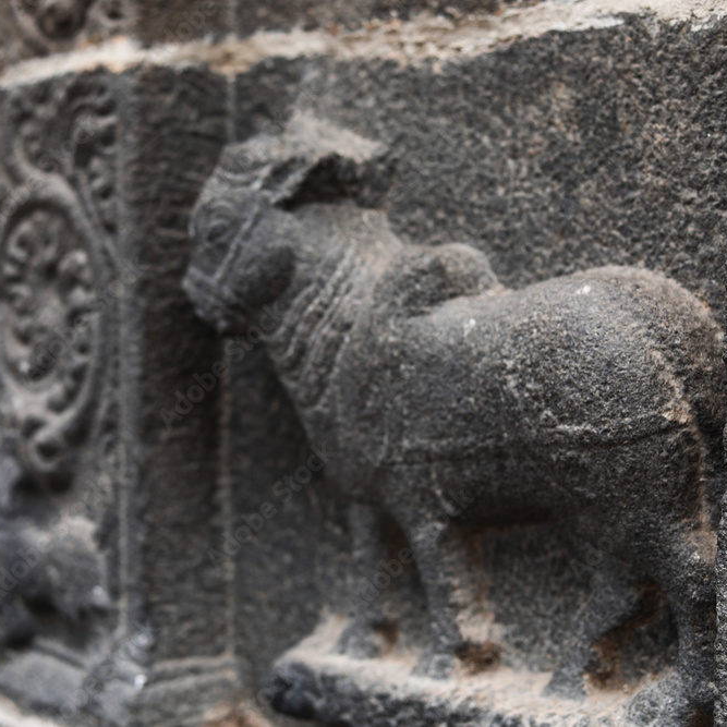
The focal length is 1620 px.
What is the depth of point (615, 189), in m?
0.828
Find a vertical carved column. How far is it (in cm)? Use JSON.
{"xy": [53, 388], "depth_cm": 104.5}
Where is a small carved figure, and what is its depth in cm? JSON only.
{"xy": [476, 392], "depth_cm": 82.5}
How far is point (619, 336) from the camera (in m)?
0.774
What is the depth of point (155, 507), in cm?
100.0
